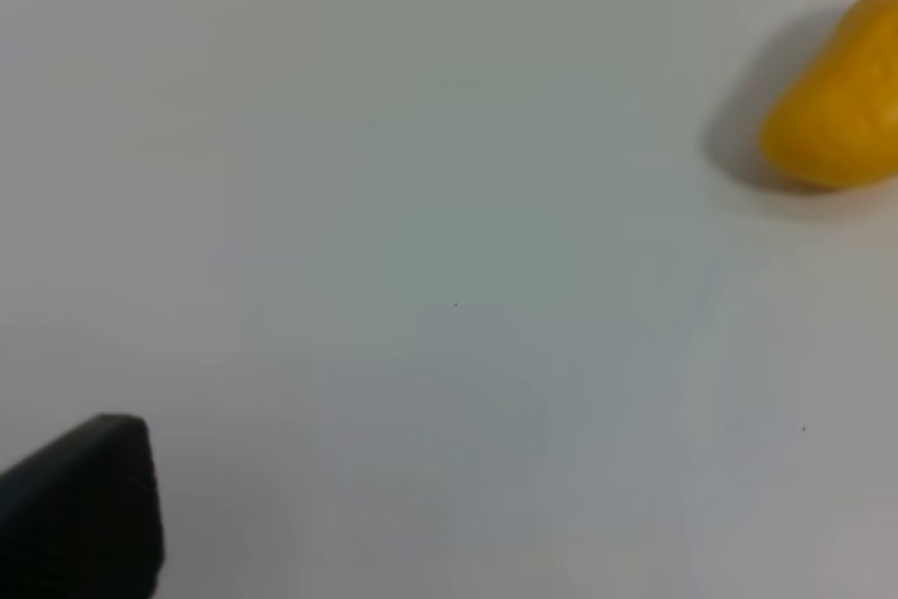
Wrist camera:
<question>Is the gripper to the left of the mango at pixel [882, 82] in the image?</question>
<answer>Yes</answer>
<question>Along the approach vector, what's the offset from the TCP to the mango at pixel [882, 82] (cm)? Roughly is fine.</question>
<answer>Around 27 cm forward.</answer>
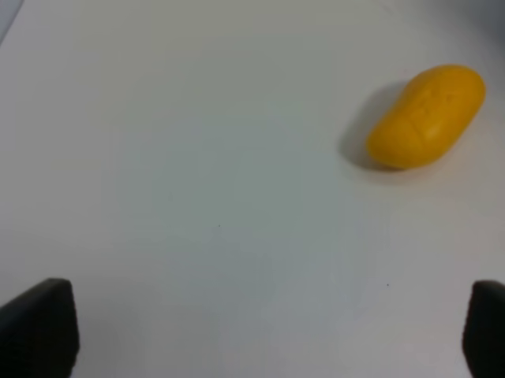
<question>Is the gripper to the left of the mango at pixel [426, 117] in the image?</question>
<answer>Yes</answer>
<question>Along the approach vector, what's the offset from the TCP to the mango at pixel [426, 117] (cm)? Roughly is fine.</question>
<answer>Around 27 cm forward.</answer>
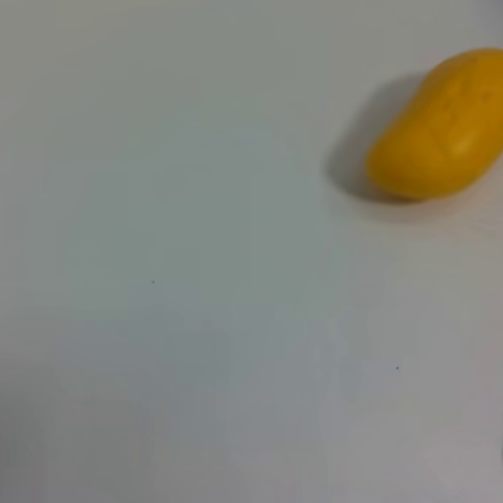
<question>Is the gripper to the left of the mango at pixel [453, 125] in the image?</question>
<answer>Yes</answer>
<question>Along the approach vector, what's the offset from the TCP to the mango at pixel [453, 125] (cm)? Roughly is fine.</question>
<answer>Around 27 cm forward.</answer>
